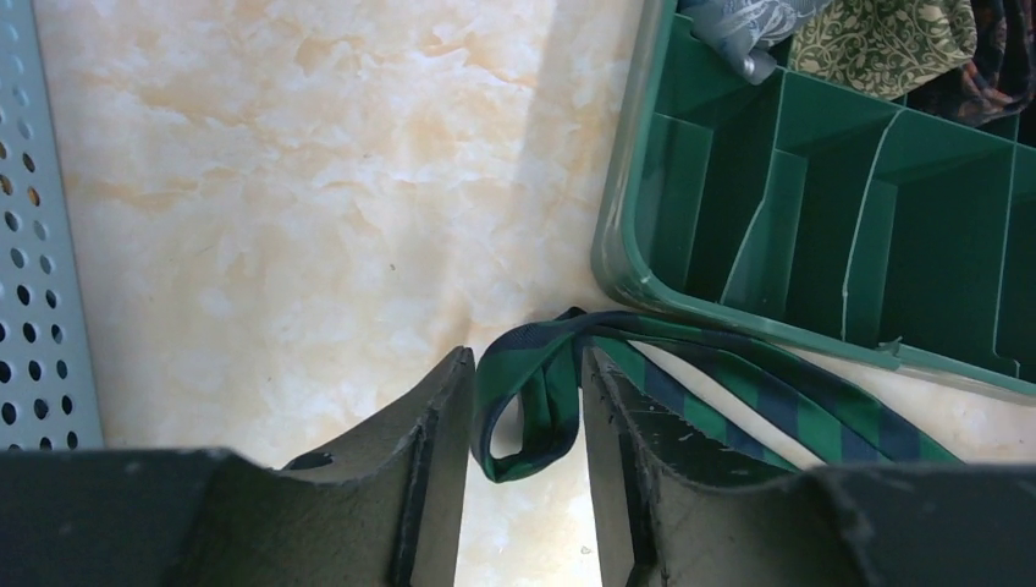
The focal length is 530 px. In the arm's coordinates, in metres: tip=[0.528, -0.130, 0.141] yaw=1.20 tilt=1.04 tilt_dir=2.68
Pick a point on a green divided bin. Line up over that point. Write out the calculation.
Green divided bin: at (817, 220)
Where the gripper would land: (492, 371)
Gap right in the picture: about 0.170 m
Gap up in the picture: about 0.079 m
Picture right, in the arm's axes = (cos(yaw), sin(yaw)) = (cos(1.20), sin(1.20)) = (0.362, 0.932)
Picture up, in the arm's axes = (-sin(yaw), cos(yaw)) = (-0.932, 0.362)
Move = gap right * picture right + gap up * picture up = 0.170 * (0.362, 0.932) + 0.079 * (-0.932, 0.362) = (-0.012, 0.187) m
New position = tip + move = (0.528, -0.130) + (-0.012, 0.187) = (0.516, 0.057) m
Distance to move = sqrt((-0.012)^2 + 0.187^2) = 0.187 m
Lined up before the move (within 0.02 m)? 0.187 >= 0.02, so no
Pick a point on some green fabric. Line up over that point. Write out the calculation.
Green fabric: at (821, 410)
Where the gripper would land: (492, 371)
Gap right in the picture: about 0.172 m
Gap up in the picture: about -0.021 m
Picture right, in the arm's axes = (cos(yaw), sin(yaw)) = (cos(1.20), sin(1.20)) = (0.362, 0.932)
Picture up, in the arm's axes = (-sin(yaw), cos(yaw)) = (-0.932, 0.362)
Move = gap right * picture right + gap up * picture up = 0.172 * (0.362, 0.932) + (-0.021) * (-0.932, 0.362) = (0.082, 0.153) m
New position = tip + move = (0.528, -0.130) + (0.082, 0.153) = (0.610, 0.023) m
Distance to move = sqrt(0.082^2 + 0.153^2) = 0.174 m
Lined up before the move (within 0.02 m)? 0.174 >= 0.02, so no
